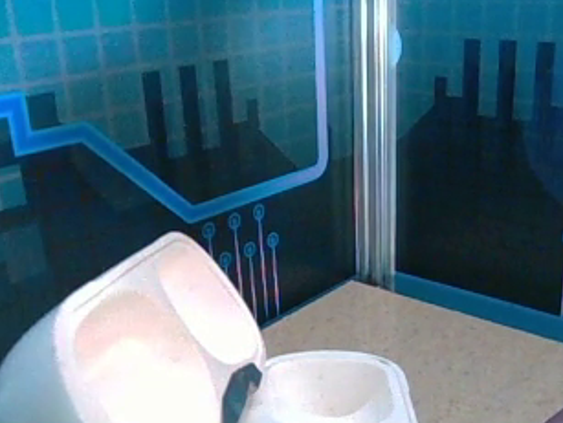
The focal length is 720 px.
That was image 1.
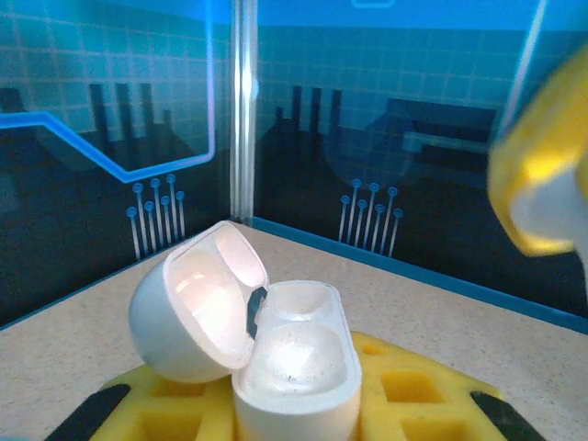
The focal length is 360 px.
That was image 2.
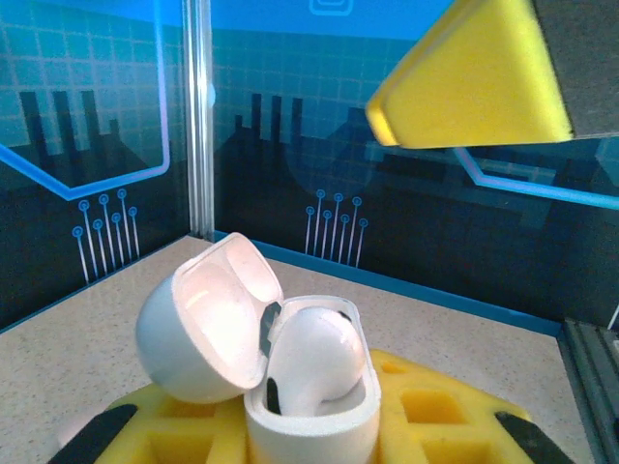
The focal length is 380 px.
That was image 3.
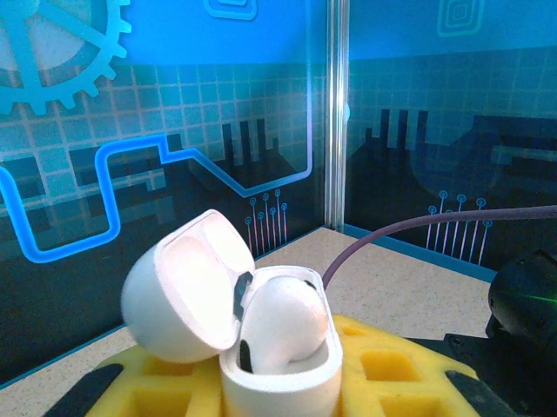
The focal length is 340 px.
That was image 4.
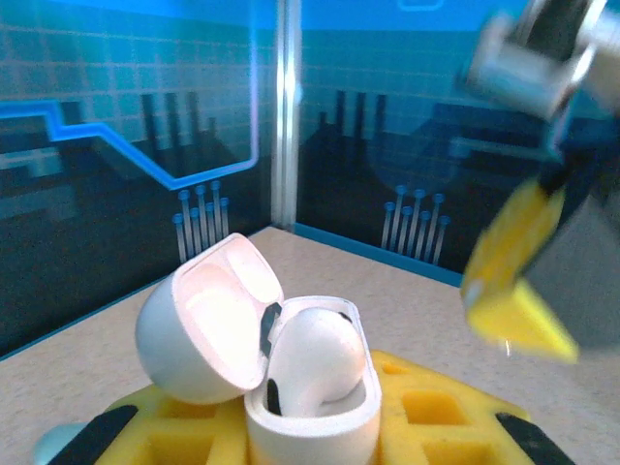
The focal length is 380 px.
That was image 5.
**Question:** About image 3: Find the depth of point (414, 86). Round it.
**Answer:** The estimated depth of point (414, 86) from the camera is 0.09 m.

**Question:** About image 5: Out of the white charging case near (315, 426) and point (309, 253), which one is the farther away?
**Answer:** Between the white charging case near (315, 426) and point (309, 253), the object deeper in the scene is point (309, 253).

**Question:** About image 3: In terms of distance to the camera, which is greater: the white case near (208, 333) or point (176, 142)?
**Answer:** Of the white case near (208, 333) and point (176, 142), the more distant from the viewpoint is point (176, 142).

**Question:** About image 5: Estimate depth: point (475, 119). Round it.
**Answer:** The camera sees point (475, 119) at a depth of 0.61 m.

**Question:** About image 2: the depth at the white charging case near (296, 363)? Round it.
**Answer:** The z-distance from the camera to the white charging case near (296, 363) is 0.06 m.

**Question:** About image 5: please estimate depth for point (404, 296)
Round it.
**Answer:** Point (404, 296) is at a depth of 0.62 m.

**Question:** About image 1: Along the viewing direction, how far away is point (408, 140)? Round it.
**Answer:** The depth of point (408, 140) is 0.88 m.

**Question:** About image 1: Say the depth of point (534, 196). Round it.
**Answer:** The distance from the camera to point (534, 196) is 0.78 m.

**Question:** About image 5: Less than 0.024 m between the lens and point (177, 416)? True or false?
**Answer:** false

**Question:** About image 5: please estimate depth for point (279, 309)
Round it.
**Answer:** The camera's distance to point (279, 309) comes out to 0.09 m.

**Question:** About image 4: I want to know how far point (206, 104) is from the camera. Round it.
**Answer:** Point (206, 104) appears at a camera distance of 0.60 m.

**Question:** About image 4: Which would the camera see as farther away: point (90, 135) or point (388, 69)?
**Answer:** Between point (90, 135) and point (388, 69), the more distant from the lens is point (388, 69).

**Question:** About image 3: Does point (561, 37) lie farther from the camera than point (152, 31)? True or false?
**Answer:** false

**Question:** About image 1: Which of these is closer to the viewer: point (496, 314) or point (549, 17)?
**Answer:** Of point (496, 314) and point (549, 17), the camera is closer to point (549, 17).

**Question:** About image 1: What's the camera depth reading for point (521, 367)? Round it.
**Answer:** The camera sees point (521, 367) at a depth of 0.69 m.

